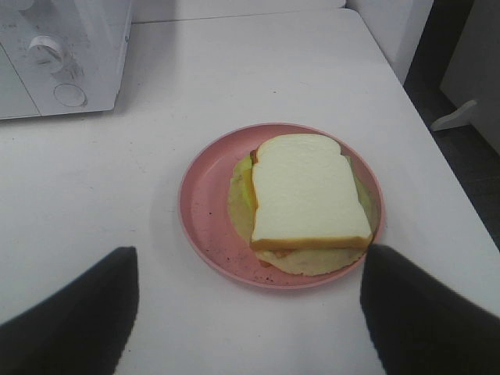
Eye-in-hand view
Shove the smooth white round plastic knob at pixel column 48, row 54 toward the sandwich: does it go right or left in this picture?
Right
If the round button at pixel column 68, row 94 and the sandwich exchange spots in this image, where does the sandwich sit relative to the round button at pixel column 68, row 94, left or right?
Left
Bucketing x into two bins where bin 0 is the right half, which does the smooth white round plastic knob fall in, column 0 or column 1?
Column 1
